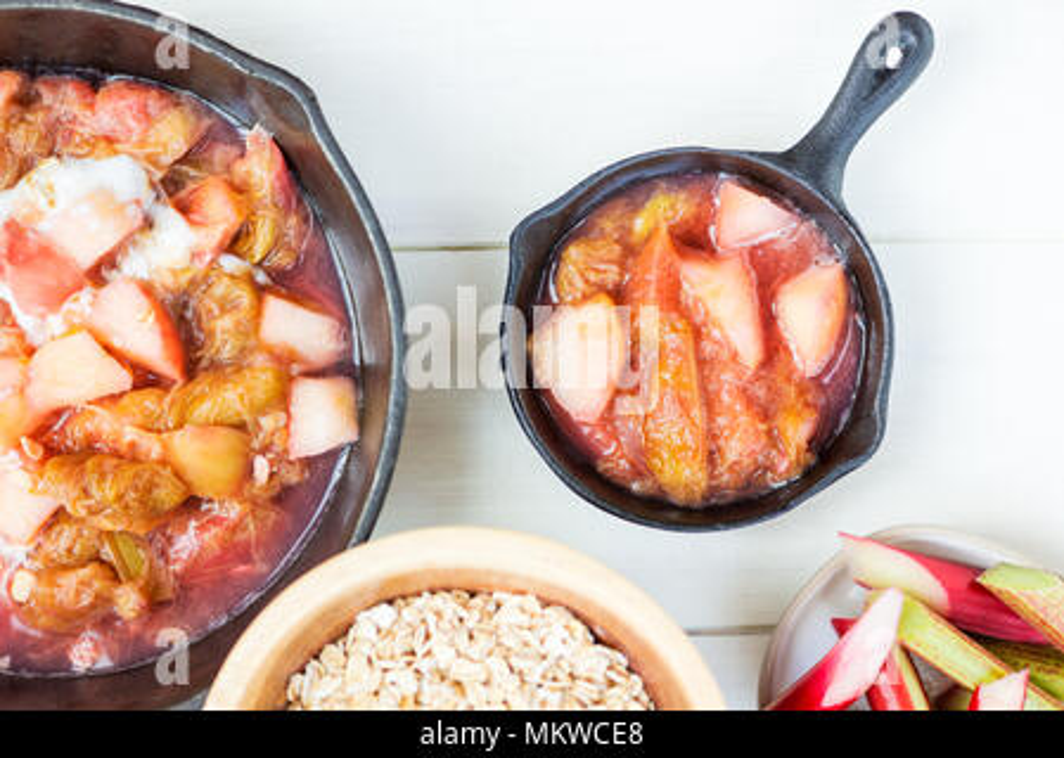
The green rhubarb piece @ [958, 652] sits fifty-seven centimetres from the camera.
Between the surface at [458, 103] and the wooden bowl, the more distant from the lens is the surface at [458, 103].
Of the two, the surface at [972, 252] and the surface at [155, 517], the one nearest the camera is the surface at [155, 517].
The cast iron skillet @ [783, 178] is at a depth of fifty-nine centimetres.
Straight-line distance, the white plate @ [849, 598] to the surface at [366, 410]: eighteen centimetres.
